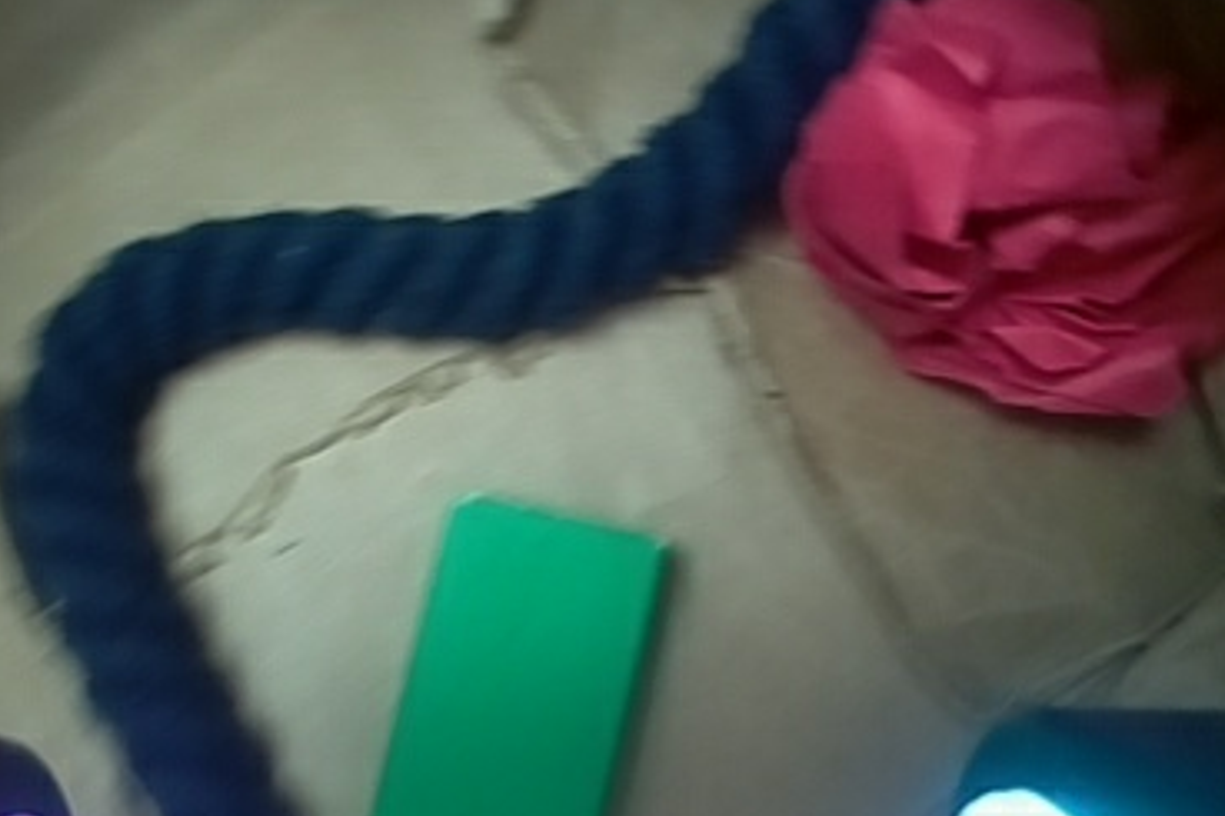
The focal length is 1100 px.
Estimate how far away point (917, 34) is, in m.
0.12
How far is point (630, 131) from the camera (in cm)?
16.3
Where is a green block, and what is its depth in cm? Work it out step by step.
Position in the image: (540, 604)
Endpoints: (399, 720), (611, 775)
Span in pixels = sqrt((611 - 399)**2 + (775 - 720)**2) = 219 px
Physical span ~ 2.8 cm
Distance = focal length * physical span / span in pixels = 1100 * 2.8 / 219 = 14.1 cm
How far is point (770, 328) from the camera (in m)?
0.16
